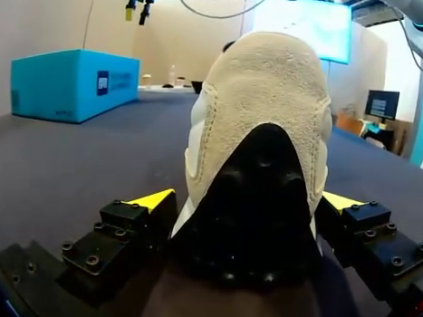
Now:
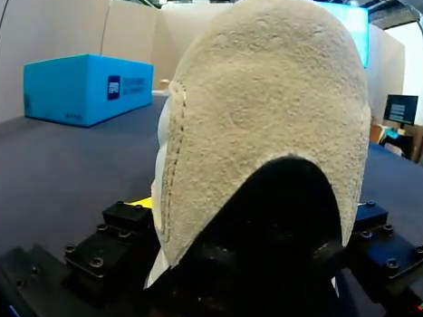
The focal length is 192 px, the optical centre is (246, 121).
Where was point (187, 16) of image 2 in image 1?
[168, 10]
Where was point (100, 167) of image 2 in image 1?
[98, 163]
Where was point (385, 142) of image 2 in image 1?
[366, 136]
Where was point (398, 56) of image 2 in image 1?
[380, 53]
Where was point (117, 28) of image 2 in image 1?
[100, 22]
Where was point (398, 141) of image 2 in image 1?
[379, 135]
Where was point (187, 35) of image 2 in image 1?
[170, 30]
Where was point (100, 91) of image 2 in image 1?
[89, 87]
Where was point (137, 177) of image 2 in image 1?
[137, 172]
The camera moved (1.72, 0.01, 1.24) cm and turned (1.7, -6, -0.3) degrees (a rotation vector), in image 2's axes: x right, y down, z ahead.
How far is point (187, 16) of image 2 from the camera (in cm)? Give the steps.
Same point in image 1: (168, 10)
Lens distortion: too large to triangulate
Estimated depth ≈ 219.6 cm
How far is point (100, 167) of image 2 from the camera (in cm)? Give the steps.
Same point in image 1: (98, 163)
Lens distortion: too large to triangulate
Estimated depth ≈ 16.5 cm
